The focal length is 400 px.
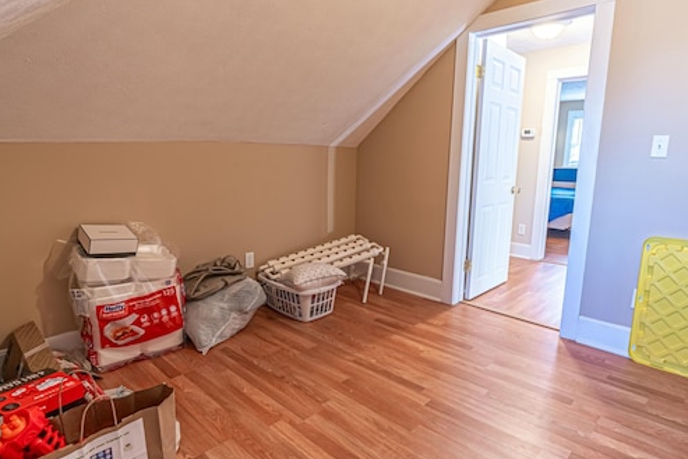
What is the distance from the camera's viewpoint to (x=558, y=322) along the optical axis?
2696mm

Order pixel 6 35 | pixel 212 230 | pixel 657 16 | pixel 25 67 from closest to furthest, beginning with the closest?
pixel 6 35
pixel 25 67
pixel 657 16
pixel 212 230

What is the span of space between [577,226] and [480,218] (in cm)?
79

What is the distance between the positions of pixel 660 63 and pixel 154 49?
2.50 m

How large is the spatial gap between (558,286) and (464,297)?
1.04 m

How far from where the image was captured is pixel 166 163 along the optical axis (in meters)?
2.44

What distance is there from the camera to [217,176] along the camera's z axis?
267 centimetres

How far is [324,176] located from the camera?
3.33 meters

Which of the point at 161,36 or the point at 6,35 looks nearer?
the point at 6,35

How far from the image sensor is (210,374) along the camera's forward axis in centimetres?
208

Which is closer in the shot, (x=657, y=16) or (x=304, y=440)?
(x=304, y=440)

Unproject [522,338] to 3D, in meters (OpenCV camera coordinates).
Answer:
(1.13, 0.69, 2.50)

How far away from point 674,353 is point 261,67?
270 centimetres

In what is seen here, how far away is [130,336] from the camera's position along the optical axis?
6.89 ft

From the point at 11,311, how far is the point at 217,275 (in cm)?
99

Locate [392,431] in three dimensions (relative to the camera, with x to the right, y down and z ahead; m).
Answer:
(0.20, 0.84, 1.67)

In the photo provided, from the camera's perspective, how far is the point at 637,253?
7.12 ft

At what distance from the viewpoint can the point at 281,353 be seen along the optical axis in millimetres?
2287

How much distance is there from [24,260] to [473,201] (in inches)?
108

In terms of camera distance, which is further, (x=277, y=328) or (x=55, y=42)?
(x=277, y=328)

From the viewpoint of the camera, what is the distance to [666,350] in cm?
210

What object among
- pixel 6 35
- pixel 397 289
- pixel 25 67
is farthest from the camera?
pixel 397 289

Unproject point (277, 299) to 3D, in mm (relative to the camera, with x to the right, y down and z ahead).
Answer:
(-467, 487, 2830)
